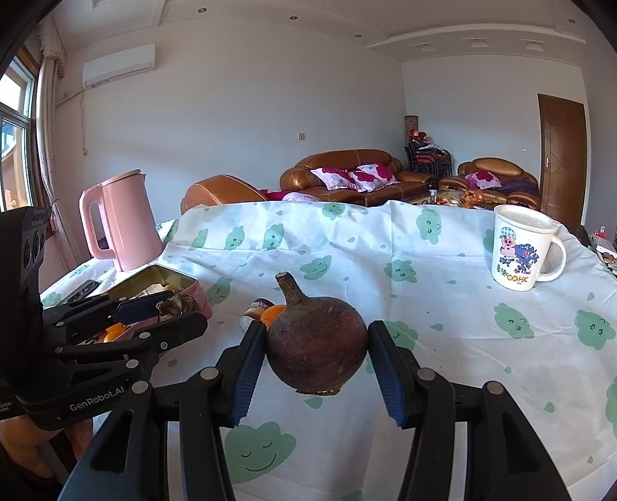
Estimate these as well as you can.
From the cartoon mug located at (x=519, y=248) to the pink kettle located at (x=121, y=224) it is 71 centimeters.
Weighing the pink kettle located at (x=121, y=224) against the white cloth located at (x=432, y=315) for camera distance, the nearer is the white cloth.
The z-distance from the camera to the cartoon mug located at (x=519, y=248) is 22 centimeters.
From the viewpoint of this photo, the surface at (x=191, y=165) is 222 centimeters away.
